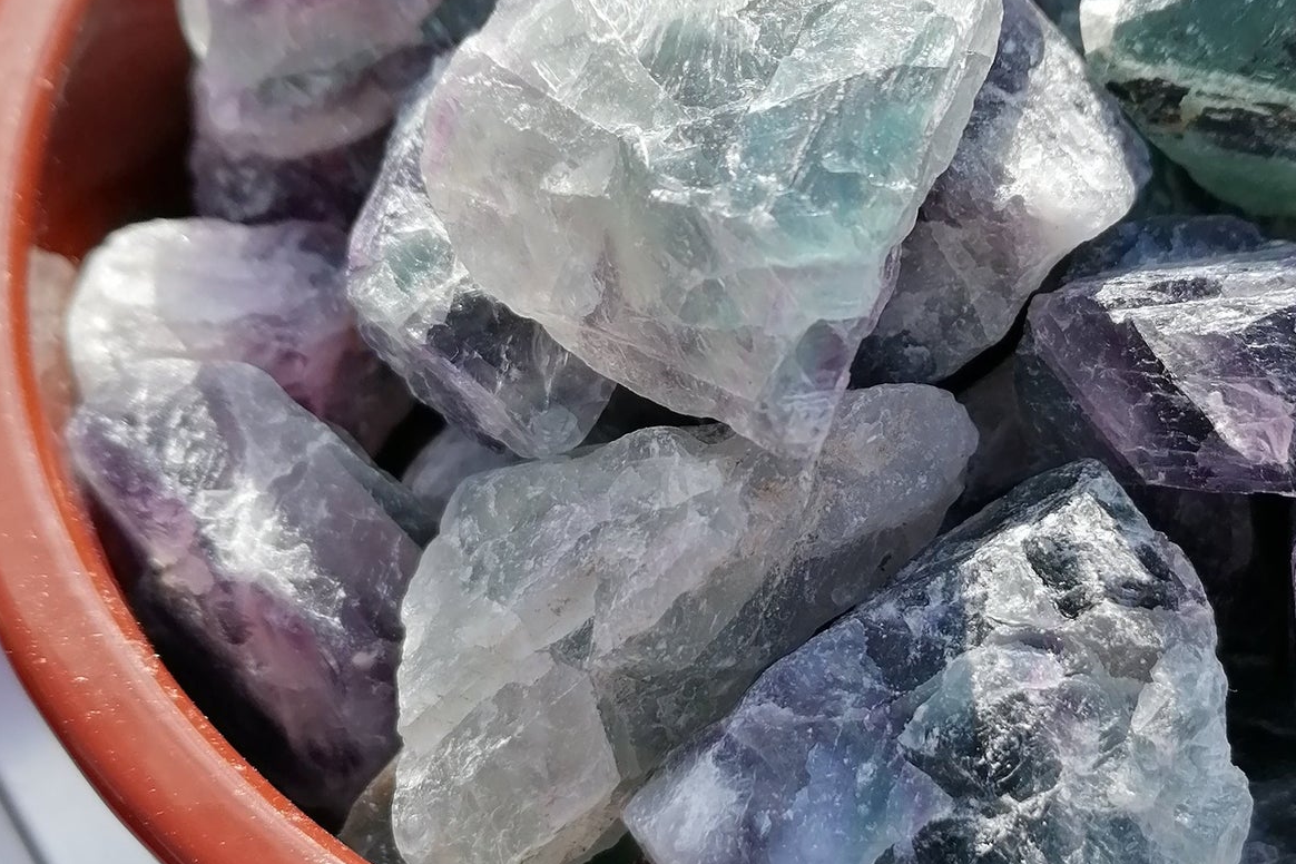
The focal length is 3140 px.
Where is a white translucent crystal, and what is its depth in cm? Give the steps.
Pixel: (632, 616)
Edges: (394, 793), (945, 394)
Span in pixels = √((945 − 394)² + (793 − 394)²) = 680 px
Real span ≈ 4.7 cm
Depth = focal length × real span / span in pixels = 3140 × 4.7 / 680 = 21.7 cm
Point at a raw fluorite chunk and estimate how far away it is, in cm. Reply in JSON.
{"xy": [966, 783], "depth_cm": 20.7}
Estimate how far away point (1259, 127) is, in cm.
22.6
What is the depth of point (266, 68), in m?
0.243
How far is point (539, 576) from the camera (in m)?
0.214
